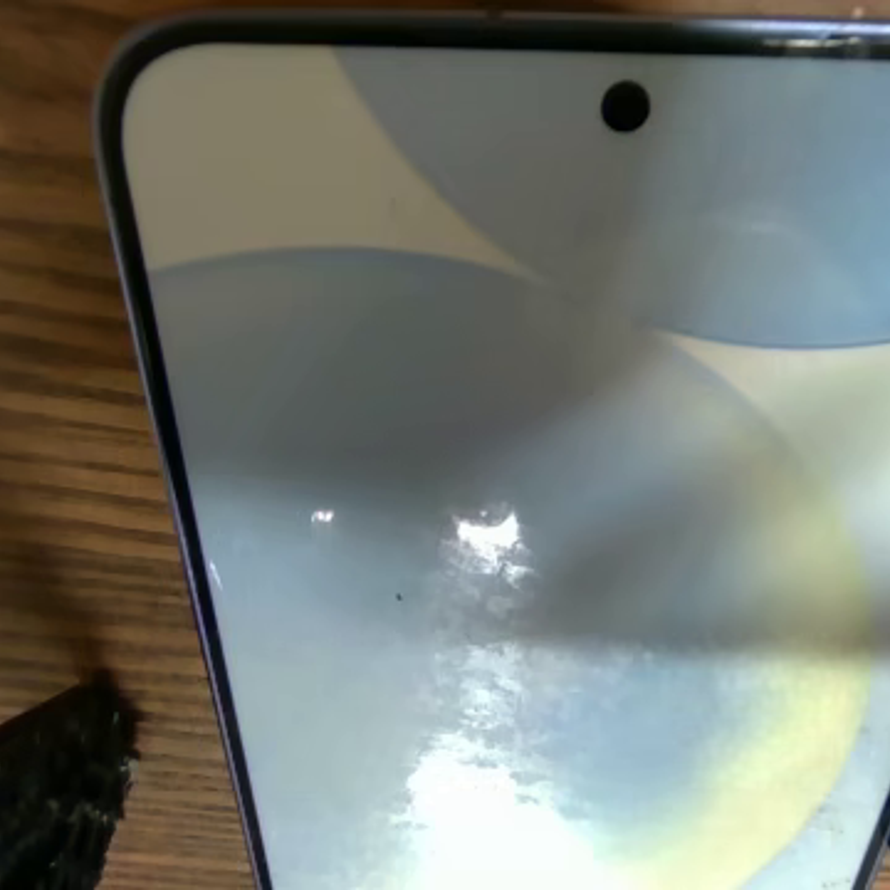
L/R offset to the phone at pixel column 616, row 292 (centimetres; positive means right) = +1
the phone at pixel column 616, row 292 offset above or below gripper aim (wrist camera) (centimetres; positive means down) = -6
distance camera to the phone at pixel column 616, row 292 (centimetres) = 6
